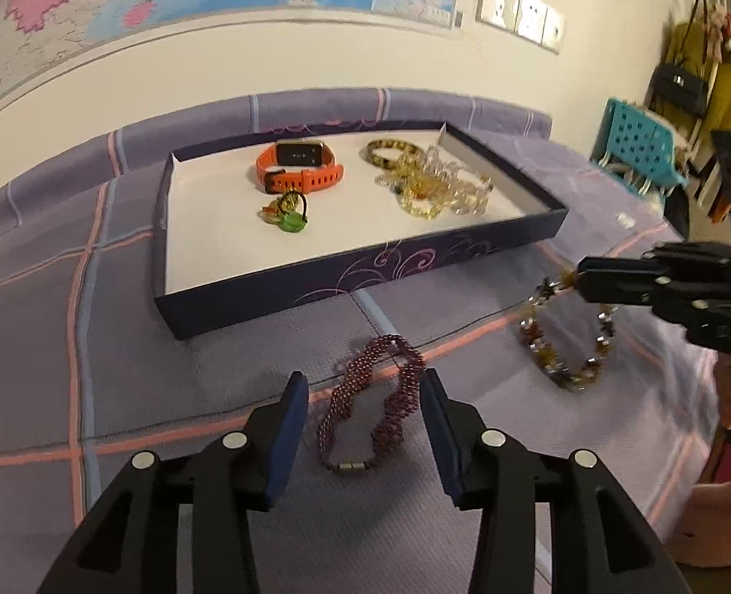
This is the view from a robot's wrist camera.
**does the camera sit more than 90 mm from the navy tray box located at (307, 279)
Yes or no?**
Yes.

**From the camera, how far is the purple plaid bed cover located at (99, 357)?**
123 mm.

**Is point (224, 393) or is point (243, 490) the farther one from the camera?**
Point (224, 393).

